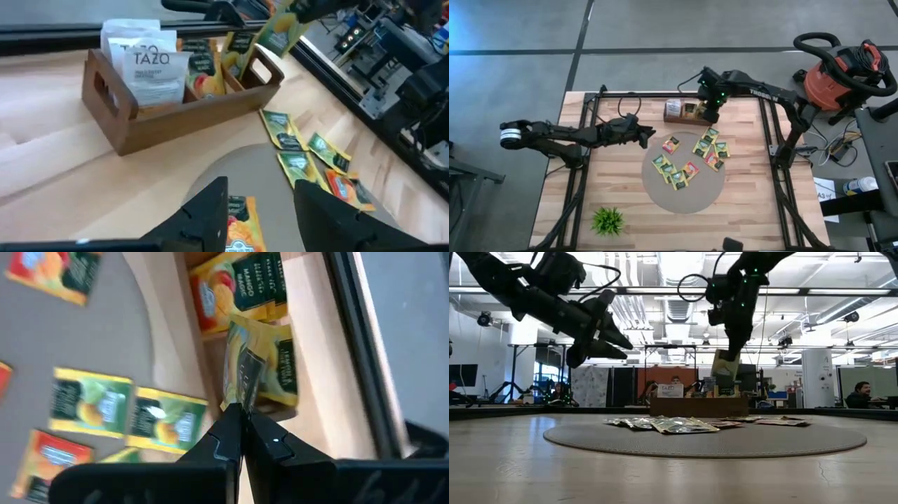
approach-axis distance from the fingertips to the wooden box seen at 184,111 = 154mm
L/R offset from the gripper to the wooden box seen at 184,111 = left 68mm
